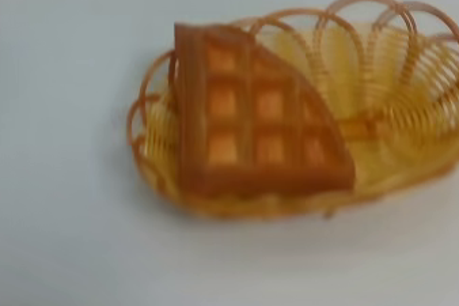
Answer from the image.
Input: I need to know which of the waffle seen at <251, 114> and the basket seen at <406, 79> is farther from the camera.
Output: Looks like the basket.
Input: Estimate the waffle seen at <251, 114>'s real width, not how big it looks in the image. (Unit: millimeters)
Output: Approximately 68 mm.
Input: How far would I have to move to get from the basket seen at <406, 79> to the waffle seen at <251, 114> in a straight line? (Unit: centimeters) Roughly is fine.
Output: My estimate is 10 cm.
